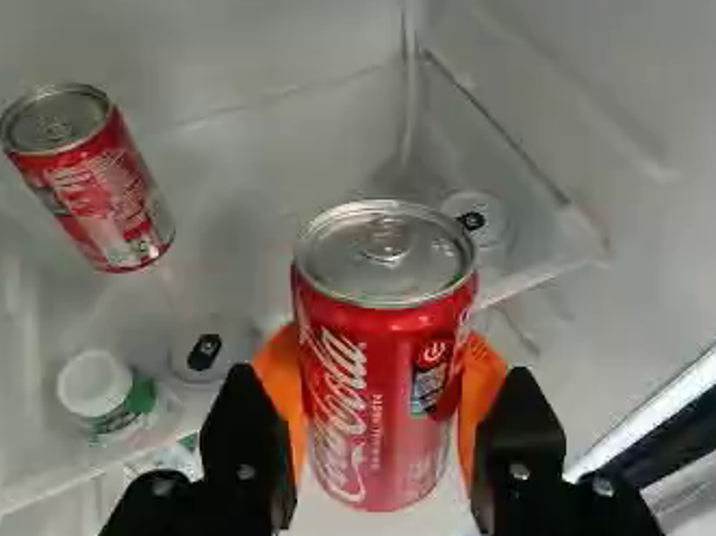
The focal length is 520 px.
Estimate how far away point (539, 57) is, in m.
0.337
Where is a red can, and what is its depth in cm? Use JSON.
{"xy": [374, 291], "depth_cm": 12.6}
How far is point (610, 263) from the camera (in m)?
0.351
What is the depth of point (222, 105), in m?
0.432
